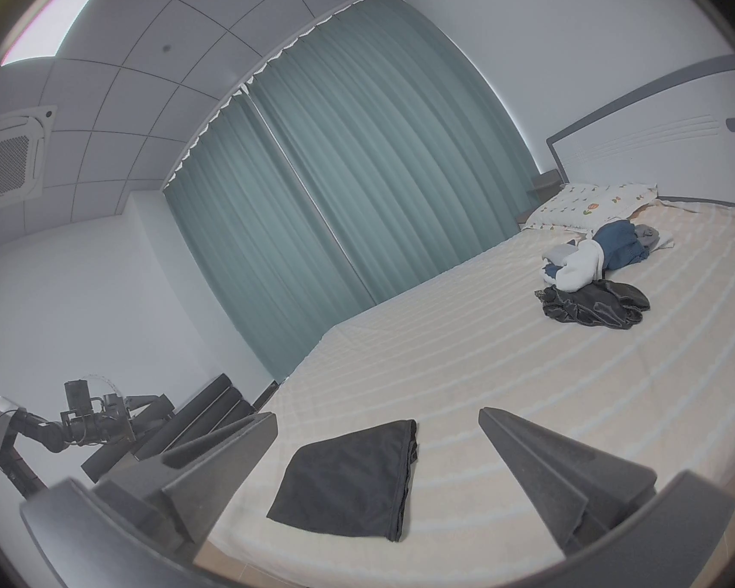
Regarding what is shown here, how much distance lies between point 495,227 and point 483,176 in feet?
1.32

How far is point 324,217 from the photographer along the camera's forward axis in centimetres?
178.8

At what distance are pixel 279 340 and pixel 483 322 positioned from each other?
85.31 inches

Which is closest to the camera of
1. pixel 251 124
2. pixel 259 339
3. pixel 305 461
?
pixel 305 461

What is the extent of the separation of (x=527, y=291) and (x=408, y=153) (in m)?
1.39

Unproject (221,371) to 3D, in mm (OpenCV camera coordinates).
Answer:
(-1561, 809, 2024)

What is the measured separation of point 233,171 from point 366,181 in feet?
4.43

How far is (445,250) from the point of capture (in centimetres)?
168.0

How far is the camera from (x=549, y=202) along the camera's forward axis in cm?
102.6

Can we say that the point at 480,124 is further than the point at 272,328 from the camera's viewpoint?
No

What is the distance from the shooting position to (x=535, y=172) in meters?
1.34

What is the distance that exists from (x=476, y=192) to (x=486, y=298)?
3.744 feet

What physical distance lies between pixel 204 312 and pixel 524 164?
3294 millimetres

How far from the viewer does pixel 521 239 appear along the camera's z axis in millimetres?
1071

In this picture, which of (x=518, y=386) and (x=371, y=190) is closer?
(x=518, y=386)

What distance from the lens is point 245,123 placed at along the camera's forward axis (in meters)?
1.65

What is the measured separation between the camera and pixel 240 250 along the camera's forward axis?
207.0cm

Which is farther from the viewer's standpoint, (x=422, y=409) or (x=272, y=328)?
(x=272, y=328)

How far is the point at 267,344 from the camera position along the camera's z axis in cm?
235.8

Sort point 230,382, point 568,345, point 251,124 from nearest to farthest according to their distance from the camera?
point 568,345 < point 251,124 < point 230,382

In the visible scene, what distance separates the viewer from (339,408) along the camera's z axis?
2.075 feet

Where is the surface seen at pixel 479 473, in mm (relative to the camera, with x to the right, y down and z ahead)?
(168, 268, 250)

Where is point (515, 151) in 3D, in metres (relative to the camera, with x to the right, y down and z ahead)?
(1.111, -1.099, 1.323)
